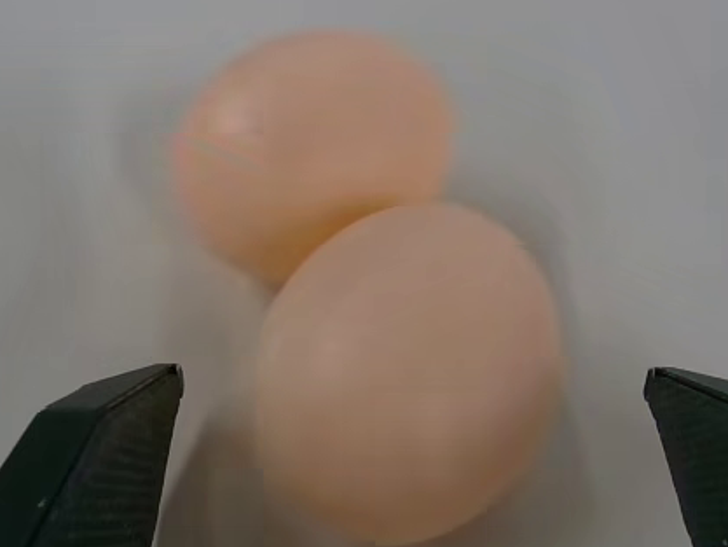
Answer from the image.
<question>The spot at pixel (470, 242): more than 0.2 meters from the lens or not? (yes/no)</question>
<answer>No.</answer>
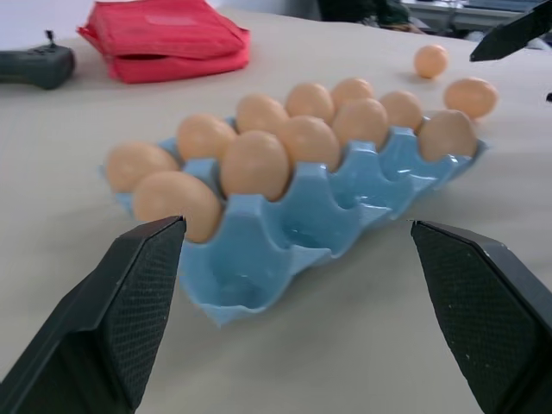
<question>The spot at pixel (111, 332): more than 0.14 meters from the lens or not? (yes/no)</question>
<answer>No.</answer>
